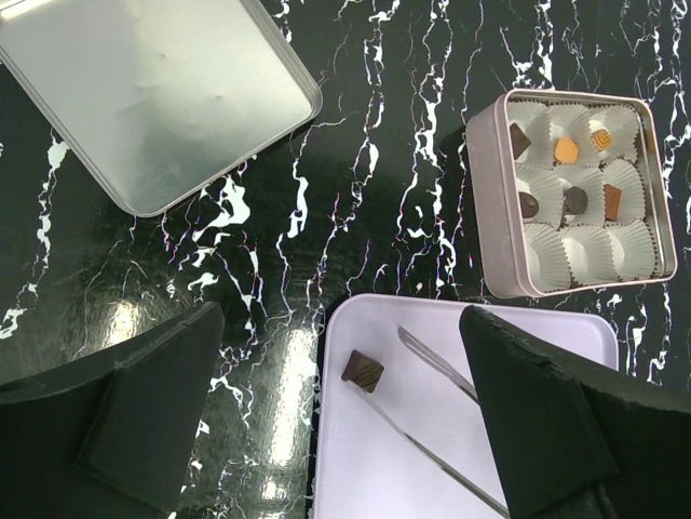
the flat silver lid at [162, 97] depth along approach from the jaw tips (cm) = 23
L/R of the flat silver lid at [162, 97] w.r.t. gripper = left
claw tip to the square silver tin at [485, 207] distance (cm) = 28
